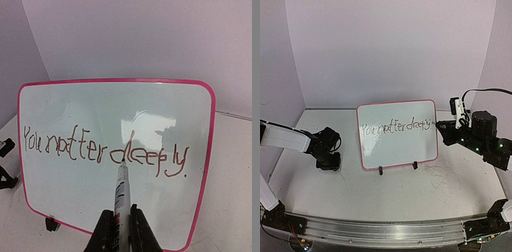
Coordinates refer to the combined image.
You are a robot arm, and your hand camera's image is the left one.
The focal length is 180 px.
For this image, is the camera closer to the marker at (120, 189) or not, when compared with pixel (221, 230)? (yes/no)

Yes

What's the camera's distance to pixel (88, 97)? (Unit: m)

Approx. 0.267 m

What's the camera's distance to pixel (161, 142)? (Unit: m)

Approx. 0.243 m

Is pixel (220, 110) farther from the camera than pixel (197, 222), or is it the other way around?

Pixel (220, 110)

